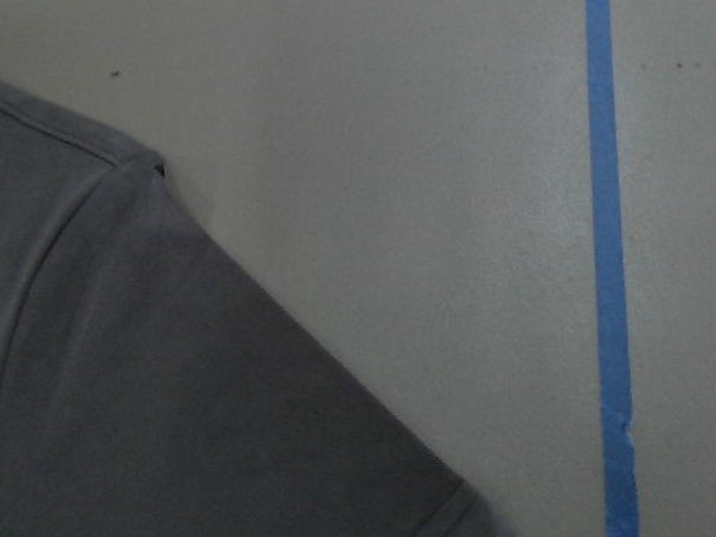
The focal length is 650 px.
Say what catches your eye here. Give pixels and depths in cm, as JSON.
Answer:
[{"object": "sleeve", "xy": [220, 405], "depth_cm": 23.2}]

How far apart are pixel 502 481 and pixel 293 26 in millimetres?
215

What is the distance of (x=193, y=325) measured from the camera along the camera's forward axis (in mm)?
245

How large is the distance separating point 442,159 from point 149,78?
0.140 m

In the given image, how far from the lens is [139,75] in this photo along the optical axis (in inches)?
11.78

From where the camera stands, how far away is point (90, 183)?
277 millimetres

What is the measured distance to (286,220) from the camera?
0.847ft

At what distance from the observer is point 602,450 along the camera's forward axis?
0.207 meters

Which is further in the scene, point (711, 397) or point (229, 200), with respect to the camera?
point (229, 200)

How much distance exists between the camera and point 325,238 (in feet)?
0.827

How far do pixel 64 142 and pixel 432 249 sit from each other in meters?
0.169

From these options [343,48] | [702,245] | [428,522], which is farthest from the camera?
[343,48]

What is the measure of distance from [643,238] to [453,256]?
0.069 metres

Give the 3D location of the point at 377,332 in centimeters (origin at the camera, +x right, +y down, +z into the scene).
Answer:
(0.7, 2.3, 23.4)

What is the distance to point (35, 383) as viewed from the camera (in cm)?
24.6

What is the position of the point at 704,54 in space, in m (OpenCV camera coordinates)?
(0.142, -0.088, 0.260)

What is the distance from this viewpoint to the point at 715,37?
26.3 centimetres

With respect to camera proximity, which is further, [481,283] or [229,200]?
[229,200]
